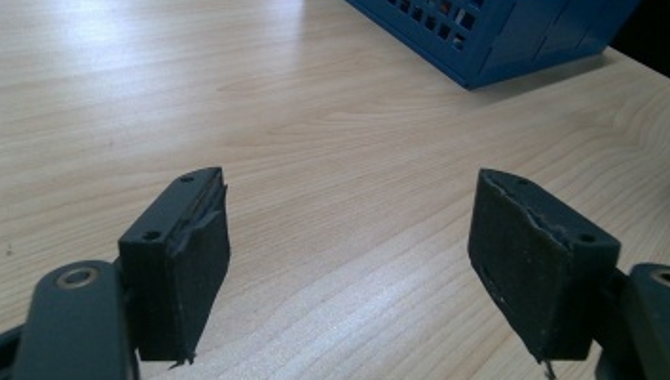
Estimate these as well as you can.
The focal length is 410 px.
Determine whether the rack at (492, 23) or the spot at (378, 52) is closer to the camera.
rack at (492, 23)
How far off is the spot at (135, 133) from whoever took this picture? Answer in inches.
9.5
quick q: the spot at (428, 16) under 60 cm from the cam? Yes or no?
yes
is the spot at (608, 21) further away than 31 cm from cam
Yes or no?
yes
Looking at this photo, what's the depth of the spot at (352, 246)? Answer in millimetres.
216
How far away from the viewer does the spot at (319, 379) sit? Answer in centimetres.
16.5
